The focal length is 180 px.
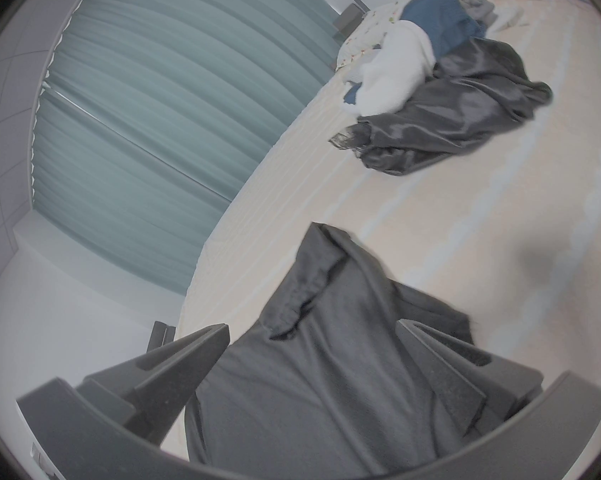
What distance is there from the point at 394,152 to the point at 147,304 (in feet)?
8.907

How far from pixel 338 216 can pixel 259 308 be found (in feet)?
0.628

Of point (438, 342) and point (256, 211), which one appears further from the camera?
point (256, 211)

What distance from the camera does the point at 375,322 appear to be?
135mm

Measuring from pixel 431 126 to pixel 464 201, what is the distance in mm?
80

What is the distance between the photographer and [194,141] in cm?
118.4

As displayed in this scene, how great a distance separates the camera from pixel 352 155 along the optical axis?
0.277m

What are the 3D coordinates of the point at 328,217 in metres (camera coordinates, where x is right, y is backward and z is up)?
(0.039, -0.257, 0.032)

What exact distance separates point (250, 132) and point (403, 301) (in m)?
1.460

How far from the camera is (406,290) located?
126 millimetres

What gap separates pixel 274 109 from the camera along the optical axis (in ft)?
3.757

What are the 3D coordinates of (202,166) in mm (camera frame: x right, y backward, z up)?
(-794, -1316, 586)

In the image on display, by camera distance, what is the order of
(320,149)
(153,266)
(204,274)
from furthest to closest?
(153,266) > (204,274) > (320,149)

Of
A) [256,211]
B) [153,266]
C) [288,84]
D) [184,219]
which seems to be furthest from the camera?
[153,266]

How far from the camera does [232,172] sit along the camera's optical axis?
1.398 meters

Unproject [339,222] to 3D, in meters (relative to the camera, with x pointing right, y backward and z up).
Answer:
(0.050, -0.231, 0.022)

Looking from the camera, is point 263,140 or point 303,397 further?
point 263,140

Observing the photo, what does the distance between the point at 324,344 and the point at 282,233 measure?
225 mm

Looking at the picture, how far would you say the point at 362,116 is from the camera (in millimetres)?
195

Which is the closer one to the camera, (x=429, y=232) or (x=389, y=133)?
(x=429, y=232)

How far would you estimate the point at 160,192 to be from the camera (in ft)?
4.486

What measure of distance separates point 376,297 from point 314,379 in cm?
9.6

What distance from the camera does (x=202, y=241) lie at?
1.767 meters
